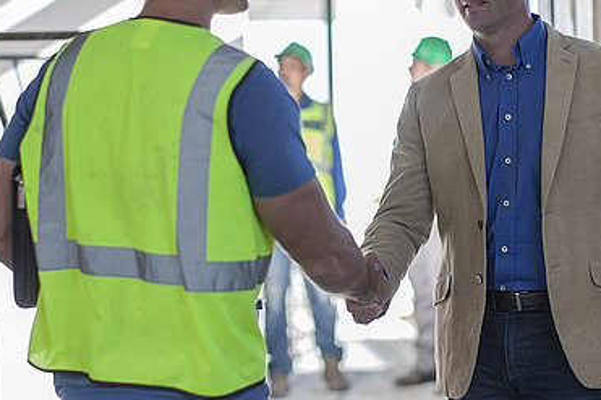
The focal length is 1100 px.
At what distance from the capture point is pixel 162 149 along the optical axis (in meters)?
1.29

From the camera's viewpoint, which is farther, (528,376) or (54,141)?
(528,376)

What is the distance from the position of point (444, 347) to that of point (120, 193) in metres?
0.96

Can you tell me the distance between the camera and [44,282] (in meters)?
1.40

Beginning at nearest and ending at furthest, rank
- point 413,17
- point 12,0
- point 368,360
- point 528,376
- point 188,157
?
point 188,157 → point 528,376 → point 12,0 → point 368,360 → point 413,17

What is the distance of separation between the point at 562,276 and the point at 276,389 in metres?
3.46

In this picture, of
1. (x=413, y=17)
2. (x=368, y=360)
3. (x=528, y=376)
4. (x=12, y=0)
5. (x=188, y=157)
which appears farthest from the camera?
(x=413, y=17)

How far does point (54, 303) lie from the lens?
54.8 inches

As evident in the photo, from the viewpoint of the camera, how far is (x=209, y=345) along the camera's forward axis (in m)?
1.30

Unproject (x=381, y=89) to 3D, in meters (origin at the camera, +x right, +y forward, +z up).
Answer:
(0.72, 9.78, 0.98)

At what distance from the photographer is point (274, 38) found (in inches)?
378

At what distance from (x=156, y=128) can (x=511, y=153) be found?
92cm

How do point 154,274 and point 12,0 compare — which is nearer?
point 154,274

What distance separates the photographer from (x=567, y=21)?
3698 mm

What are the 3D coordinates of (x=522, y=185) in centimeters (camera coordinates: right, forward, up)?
(40, 201, 3)

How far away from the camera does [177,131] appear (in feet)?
4.21

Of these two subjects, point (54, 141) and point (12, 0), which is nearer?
point (54, 141)

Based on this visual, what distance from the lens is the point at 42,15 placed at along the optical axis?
386 cm

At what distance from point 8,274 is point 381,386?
87.2 inches

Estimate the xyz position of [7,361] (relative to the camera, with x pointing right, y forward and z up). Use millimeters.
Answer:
(-1044, 3915, -577)

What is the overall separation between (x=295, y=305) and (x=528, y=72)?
6124 mm

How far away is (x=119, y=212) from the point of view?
133cm

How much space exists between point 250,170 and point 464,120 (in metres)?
0.85
